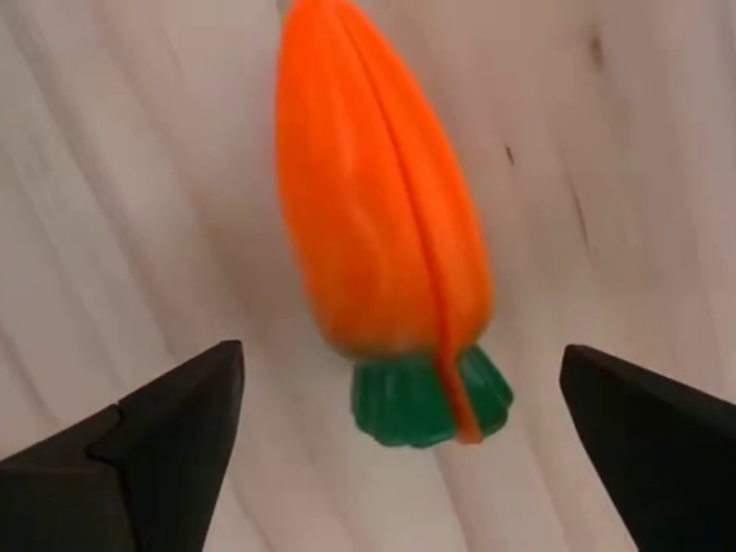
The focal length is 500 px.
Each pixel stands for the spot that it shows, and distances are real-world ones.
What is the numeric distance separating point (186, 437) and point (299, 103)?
0.062 metres

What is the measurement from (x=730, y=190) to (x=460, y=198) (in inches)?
3.19

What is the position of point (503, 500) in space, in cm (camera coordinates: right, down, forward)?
(3.9, 6.4, 14.3)

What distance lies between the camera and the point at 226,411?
0.305ft

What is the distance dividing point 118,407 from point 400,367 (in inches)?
2.04

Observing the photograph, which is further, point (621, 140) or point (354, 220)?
point (621, 140)

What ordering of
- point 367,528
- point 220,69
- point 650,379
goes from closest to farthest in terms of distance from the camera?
point 650,379 → point 220,69 → point 367,528

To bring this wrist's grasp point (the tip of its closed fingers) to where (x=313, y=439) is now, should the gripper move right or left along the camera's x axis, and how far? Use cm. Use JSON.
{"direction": "left", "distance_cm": 2.2}

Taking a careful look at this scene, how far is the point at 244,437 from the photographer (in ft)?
0.440

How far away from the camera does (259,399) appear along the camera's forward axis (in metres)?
0.132

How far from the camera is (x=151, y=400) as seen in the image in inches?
2.96

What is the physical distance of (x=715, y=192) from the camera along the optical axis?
0.128m

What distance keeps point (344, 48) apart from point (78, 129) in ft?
0.223

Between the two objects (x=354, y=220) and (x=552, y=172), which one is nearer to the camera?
(x=354, y=220)

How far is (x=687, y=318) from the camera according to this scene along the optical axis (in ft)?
0.443

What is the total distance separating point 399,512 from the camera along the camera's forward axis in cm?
14.2

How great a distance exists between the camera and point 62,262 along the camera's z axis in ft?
0.397

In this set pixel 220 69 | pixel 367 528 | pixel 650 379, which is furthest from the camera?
pixel 367 528

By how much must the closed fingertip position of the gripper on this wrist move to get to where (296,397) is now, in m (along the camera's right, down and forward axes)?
(-0.026, 0.013, 0.023)

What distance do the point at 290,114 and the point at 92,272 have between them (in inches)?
2.64

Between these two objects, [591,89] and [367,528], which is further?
[367,528]

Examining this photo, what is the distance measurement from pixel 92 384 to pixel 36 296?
26mm

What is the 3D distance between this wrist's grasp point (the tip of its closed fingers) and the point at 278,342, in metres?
0.036

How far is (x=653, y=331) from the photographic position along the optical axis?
0.443ft

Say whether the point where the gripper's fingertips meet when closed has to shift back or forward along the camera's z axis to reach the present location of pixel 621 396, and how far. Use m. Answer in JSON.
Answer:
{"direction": "back", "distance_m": 0.019}

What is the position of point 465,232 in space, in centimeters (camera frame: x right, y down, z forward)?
(1.8, -0.8, 9.5)

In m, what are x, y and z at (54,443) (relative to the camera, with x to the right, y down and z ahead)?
(-0.040, 0.021, 0.062)
